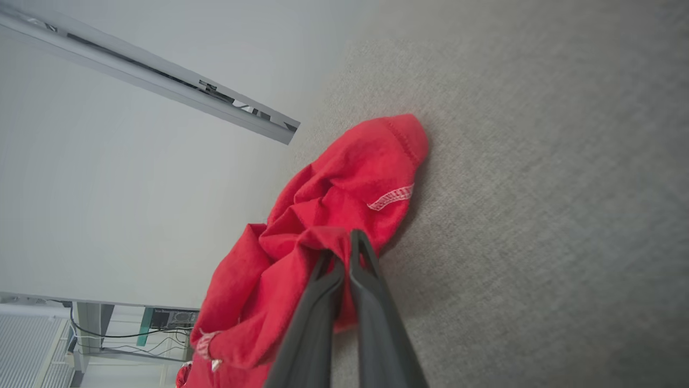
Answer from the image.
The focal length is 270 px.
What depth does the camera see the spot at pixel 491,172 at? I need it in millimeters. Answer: 115 millimeters
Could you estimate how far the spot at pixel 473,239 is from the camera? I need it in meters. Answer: 0.113 meters
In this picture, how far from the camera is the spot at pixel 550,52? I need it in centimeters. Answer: 10.7 centimeters
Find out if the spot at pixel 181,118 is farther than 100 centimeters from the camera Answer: no
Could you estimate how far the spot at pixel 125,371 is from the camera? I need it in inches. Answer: 91.6 inches
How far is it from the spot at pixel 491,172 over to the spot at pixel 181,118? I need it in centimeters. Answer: 69.0 centimeters
